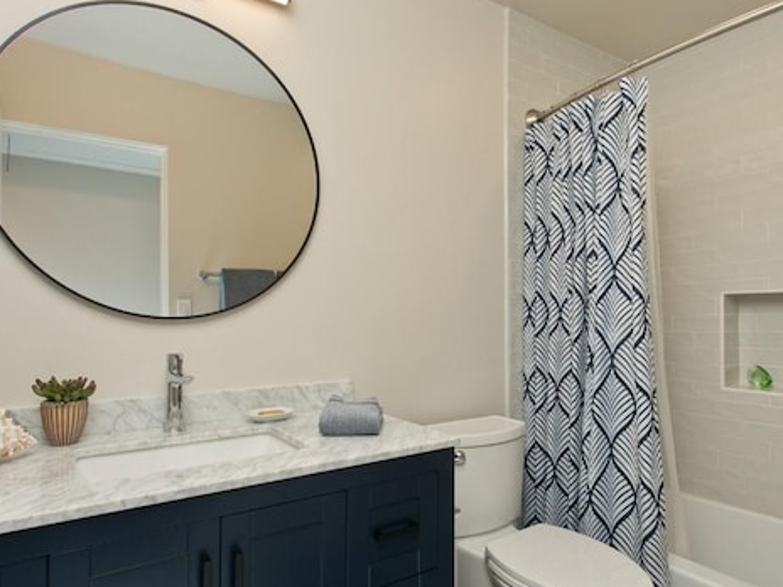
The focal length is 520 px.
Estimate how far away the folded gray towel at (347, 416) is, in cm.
134.4
